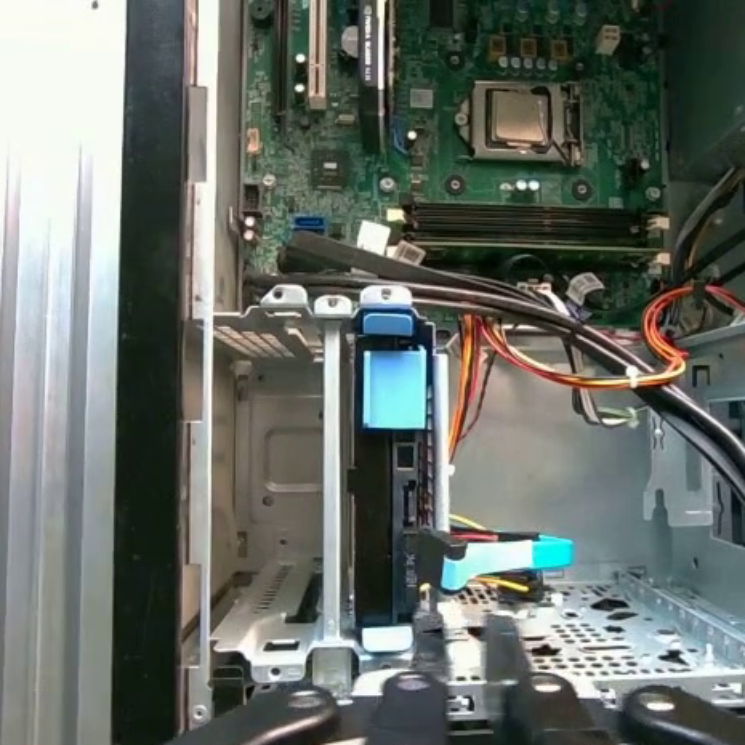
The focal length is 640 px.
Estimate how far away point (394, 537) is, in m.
0.216
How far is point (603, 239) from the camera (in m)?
0.363
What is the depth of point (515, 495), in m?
0.375
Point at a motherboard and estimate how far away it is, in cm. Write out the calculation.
Pixel: (487, 128)
Edge pixels: (244, 161), (662, 161)
Size in the image = 662 - 244 = 418 px
Real size ~ 24.3 cm
Distance = focal length * real size / size in the image = 640 * 24.3 / 418 = 37.2 cm
